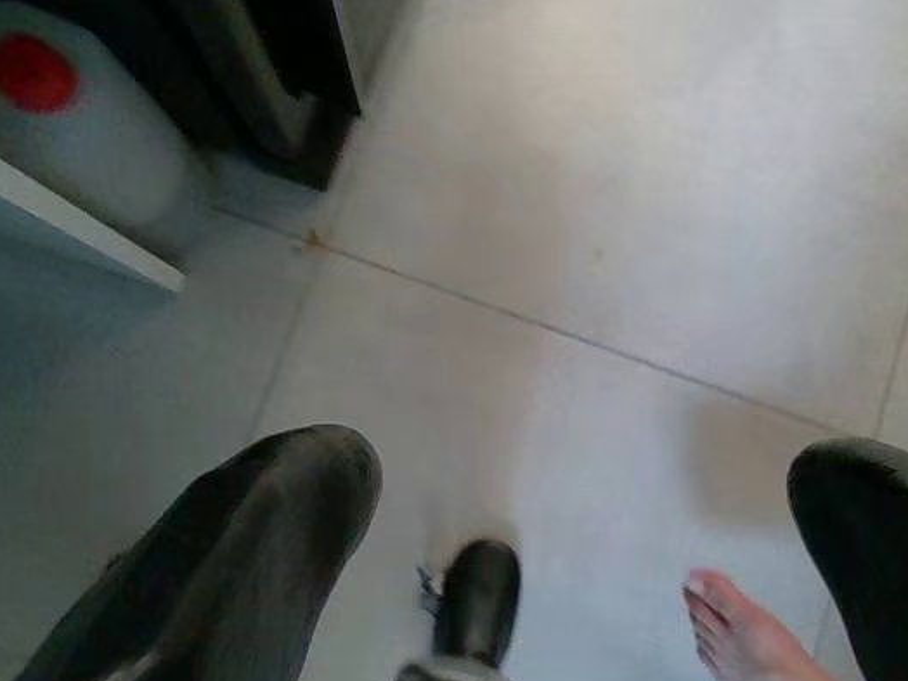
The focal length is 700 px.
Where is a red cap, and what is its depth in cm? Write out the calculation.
Location: (38, 75)
Edge pixels: (9, 101), (54, 49)
Size in pixels = √((54 - 9)² + (101 - 49)²) = 69 px
Actual size ≈ 4.3 cm
Distance from the camera = focal length · actual size / size in pixels = 700 · 4.3 / 69 = 43.6 cm
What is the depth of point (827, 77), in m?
0.749
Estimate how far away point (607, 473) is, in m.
0.678
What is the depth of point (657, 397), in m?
0.690
